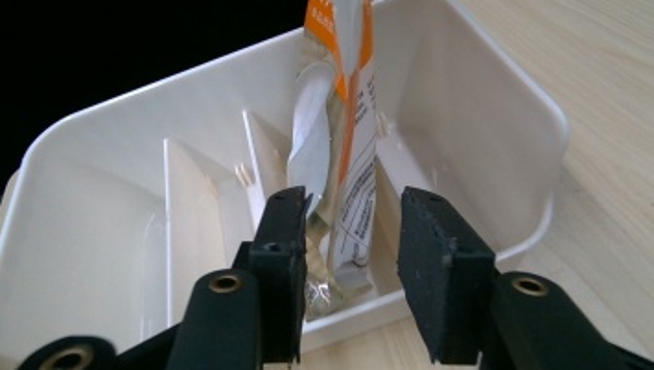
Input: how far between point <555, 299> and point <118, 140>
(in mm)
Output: Roughly 234 mm.
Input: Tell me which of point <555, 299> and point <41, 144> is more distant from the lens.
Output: Point <41, 144> is further.
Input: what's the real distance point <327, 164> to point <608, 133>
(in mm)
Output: ~187 mm
